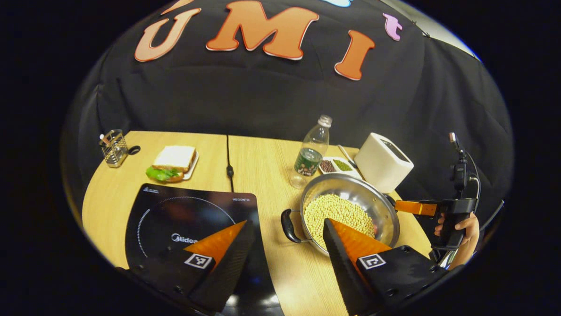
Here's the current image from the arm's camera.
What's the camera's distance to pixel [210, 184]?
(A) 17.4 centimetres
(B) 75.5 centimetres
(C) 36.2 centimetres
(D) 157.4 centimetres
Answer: C
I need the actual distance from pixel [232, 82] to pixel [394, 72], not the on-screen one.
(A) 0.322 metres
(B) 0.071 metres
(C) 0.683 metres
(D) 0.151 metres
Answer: C
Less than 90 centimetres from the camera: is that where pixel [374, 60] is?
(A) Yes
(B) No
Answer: A
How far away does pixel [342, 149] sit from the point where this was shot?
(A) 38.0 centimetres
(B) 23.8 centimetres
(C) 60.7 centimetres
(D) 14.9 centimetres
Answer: C
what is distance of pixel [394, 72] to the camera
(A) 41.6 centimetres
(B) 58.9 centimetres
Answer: A
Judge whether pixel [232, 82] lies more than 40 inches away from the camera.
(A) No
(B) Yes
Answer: A
